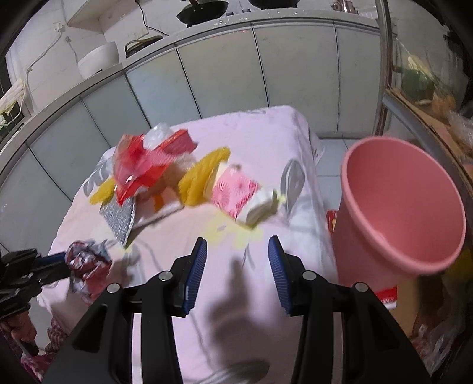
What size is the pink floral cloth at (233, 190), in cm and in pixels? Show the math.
Actual span ≈ 4.8 cm
Edge pixels: (220, 209), (245, 175)
Span in pixels = √((245 − 220)² + (209 − 175)²) = 42 px
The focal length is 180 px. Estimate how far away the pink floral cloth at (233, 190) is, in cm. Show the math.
Distance = focal length × actual span ÷ span in pixels = 180 × 4.8 ÷ 42 = 20.6 cm
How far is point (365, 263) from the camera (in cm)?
16.9
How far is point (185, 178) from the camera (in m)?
0.204
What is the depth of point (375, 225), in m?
0.331
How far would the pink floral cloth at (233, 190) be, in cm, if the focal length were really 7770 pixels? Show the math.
Distance = focal length × actual span ÷ span in pixels = 7770 × 4.8 ÷ 42 = 888.0 cm
